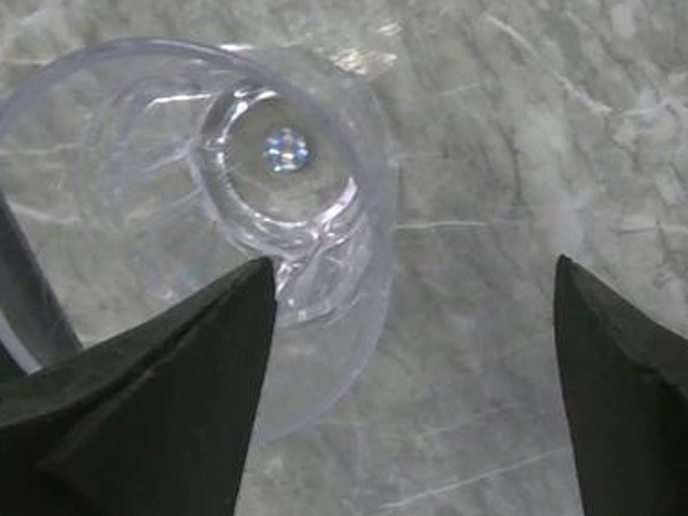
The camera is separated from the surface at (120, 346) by 102 mm.
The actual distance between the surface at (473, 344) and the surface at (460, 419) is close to 29 mm.
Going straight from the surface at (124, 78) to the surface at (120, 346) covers 145 mm.
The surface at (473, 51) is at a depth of 201 mm.
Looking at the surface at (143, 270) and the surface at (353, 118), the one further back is the surface at (143, 270).
